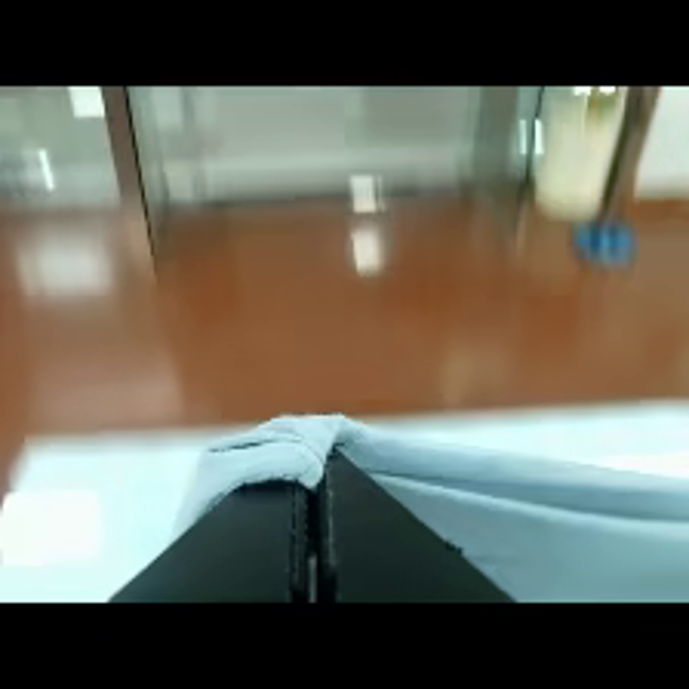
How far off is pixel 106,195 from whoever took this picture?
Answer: approx. 0.955 m
